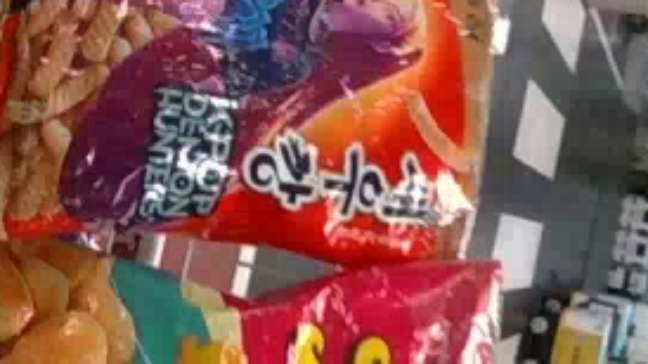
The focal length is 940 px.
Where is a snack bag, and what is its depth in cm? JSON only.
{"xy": [237, 57], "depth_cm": 35.4}
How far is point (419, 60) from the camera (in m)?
0.387
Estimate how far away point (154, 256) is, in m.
0.378
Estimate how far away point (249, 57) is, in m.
0.355
